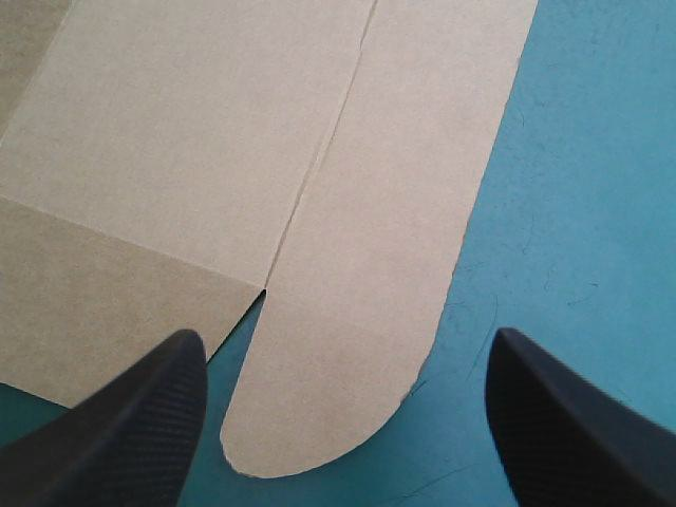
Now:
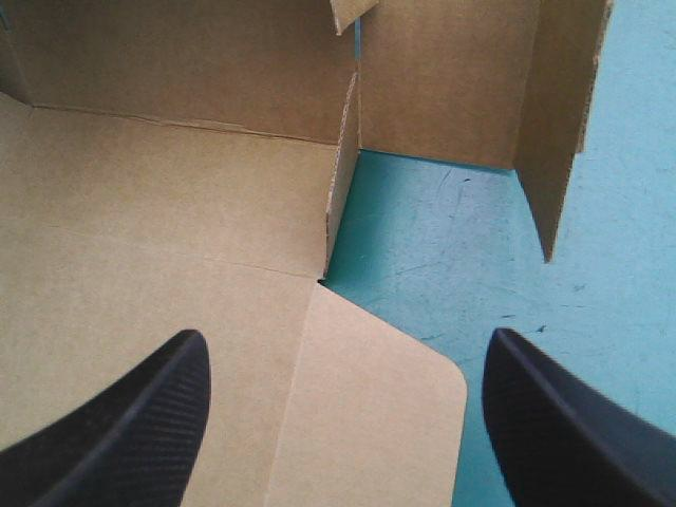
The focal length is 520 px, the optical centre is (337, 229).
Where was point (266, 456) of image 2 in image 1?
hidden
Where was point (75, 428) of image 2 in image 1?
on the gripper
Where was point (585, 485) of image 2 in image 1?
on the gripper
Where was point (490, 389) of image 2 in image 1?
on the gripper
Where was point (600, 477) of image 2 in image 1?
on the gripper
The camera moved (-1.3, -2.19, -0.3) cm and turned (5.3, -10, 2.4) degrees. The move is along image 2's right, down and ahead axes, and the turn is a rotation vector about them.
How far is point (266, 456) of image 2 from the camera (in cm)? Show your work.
Match in image 1: hidden, so can't triangulate
Estimated depth ≈ 30.1 cm
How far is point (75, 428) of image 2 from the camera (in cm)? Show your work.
Match in image 1: it moves with the camera, so can't triangulate
Estimated depth ≈ 8.0 cm
